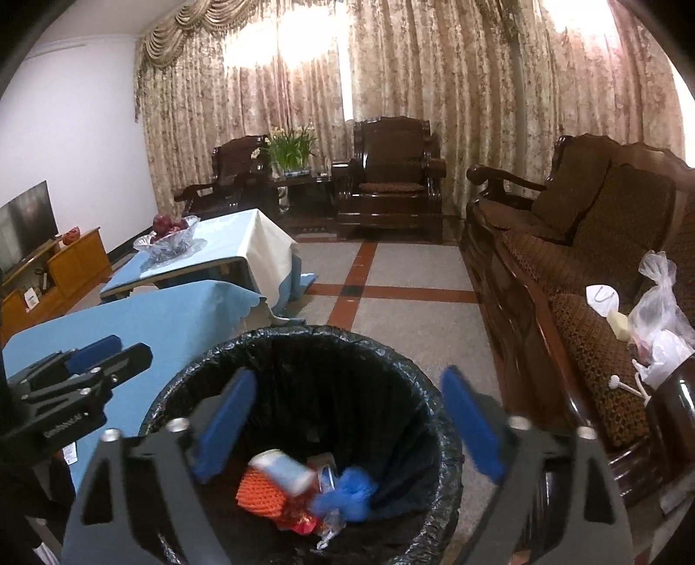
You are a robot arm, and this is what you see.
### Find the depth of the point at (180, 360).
Roughly 35 centimetres from the viewpoint.

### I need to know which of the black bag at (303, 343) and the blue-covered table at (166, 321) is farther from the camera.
The blue-covered table is further.

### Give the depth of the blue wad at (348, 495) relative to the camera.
The depth is 30 centimetres.

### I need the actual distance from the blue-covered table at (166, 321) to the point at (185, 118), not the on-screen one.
Best guess: 348 centimetres.

